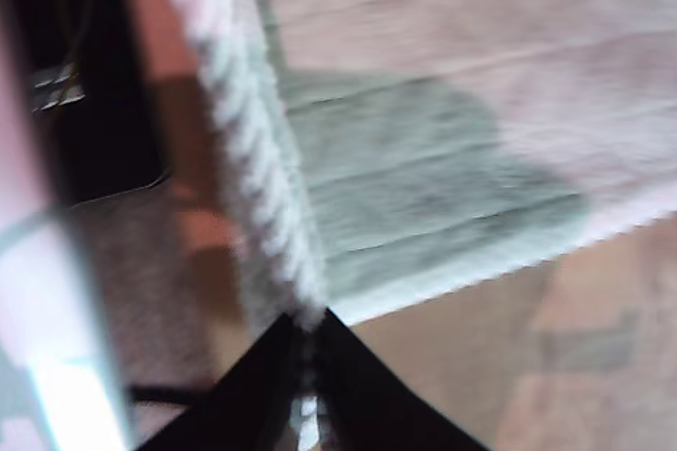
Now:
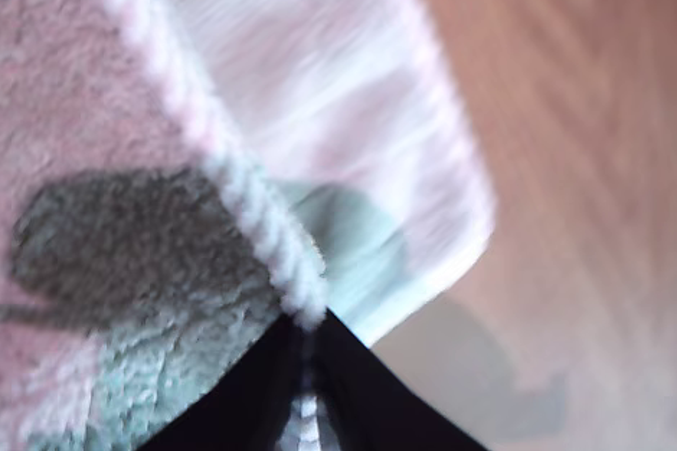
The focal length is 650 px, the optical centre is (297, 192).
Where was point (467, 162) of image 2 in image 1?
out of view
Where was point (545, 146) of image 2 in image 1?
out of view
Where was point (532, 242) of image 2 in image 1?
out of view
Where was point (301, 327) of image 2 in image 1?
on the gripper
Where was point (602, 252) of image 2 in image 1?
out of view
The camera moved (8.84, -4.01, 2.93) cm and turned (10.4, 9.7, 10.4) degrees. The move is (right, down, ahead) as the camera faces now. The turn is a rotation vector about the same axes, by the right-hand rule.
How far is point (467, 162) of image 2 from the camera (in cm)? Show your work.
Match in image 1: out of view, so can't triangulate
Estimated depth ≈ 20.1 cm
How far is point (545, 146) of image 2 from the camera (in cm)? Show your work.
Match in image 1: out of view, so can't triangulate
Estimated depth ≈ 21.2 cm
